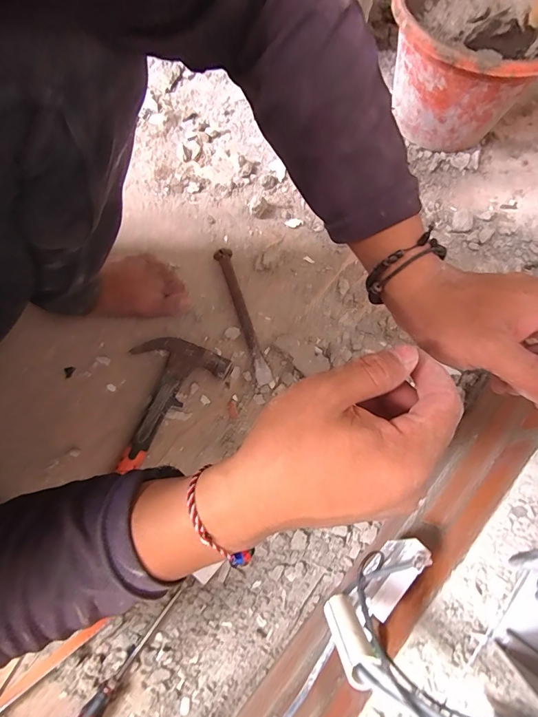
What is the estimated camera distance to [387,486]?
0.171 meters

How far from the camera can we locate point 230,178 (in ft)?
2.018

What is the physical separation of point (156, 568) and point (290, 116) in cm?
27.3

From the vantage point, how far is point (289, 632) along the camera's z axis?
45.3cm

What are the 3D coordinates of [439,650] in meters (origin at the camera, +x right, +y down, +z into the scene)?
(0.118, 0.203, 0.268)

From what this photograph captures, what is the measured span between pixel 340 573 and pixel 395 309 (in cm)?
36.0

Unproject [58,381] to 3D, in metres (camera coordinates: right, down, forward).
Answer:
(-0.294, 0.032, 0.537)

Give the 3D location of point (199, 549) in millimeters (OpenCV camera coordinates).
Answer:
(-34, 95, 191)

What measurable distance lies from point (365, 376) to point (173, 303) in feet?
1.339

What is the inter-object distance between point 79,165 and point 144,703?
0.536 m

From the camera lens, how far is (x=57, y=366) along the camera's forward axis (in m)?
0.542

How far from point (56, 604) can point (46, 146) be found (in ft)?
0.852

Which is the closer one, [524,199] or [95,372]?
[95,372]

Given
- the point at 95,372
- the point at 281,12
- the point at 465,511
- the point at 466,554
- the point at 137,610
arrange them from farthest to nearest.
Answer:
the point at 95,372 → the point at 137,610 → the point at 465,511 → the point at 466,554 → the point at 281,12

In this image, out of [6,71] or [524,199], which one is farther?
[524,199]

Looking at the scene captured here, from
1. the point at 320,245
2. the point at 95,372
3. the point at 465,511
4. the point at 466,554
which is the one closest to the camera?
the point at 466,554

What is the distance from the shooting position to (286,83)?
232 mm

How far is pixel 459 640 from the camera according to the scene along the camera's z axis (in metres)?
0.267

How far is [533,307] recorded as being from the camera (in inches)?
8.42

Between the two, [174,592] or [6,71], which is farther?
[174,592]

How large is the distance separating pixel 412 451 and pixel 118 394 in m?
0.446

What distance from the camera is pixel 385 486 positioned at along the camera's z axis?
17.1 centimetres

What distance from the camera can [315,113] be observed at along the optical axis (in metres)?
0.234
